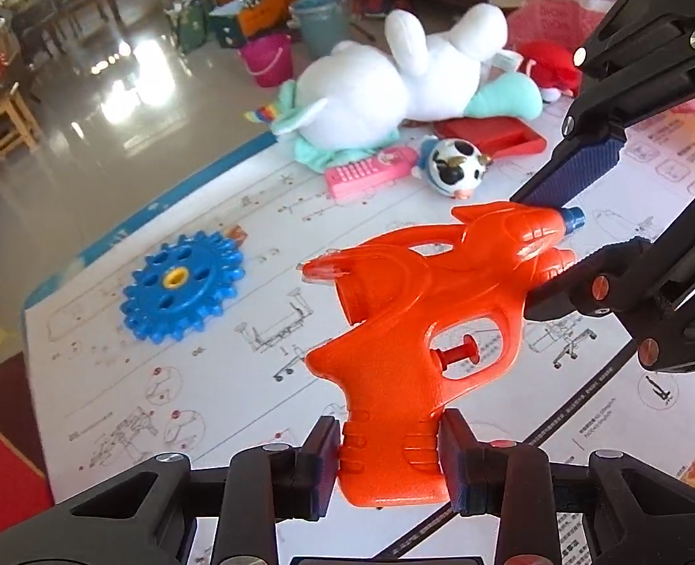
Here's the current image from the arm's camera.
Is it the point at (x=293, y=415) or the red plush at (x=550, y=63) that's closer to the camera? In the comparison between the point at (x=293, y=415) and the red plush at (x=550, y=63), the closer to the camera is the point at (x=293, y=415).
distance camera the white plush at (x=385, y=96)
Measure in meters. Relative to the camera, the white plush at (x=385, y=96) sits at a depth of 0.42 meters.
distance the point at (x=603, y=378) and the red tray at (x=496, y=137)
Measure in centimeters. The actual distance between the point at (x=603, y=378) and the red tray at (x=496, y=137) is close to 26 centimeters.
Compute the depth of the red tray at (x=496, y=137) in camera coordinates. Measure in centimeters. From where the picture was taken, the red tray at (x=496, y=137) is about 44 centimeters away.
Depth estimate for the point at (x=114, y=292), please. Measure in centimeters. The distance from the camera to the point at (x=114, y=292) is 44 centimeters.
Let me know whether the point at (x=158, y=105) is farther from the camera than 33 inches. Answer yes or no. yes
